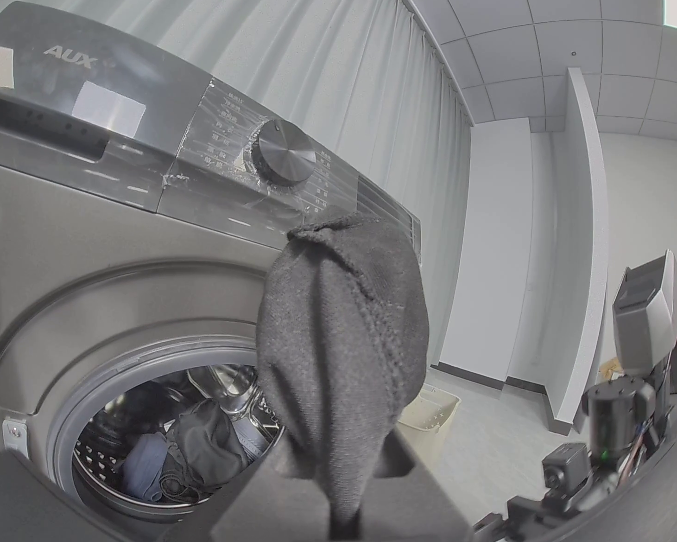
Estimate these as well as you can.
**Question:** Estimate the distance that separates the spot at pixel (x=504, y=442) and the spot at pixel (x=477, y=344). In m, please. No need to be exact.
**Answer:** 1.24m.

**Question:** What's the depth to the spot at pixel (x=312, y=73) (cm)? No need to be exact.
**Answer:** 79cm.

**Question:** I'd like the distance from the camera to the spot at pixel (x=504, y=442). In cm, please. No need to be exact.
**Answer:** 102cm.

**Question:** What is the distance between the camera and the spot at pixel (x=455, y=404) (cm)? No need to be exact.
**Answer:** 79cm.

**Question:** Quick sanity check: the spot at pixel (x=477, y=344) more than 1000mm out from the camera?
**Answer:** Yes.

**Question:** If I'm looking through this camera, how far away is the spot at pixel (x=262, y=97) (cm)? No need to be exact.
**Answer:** 68cm.

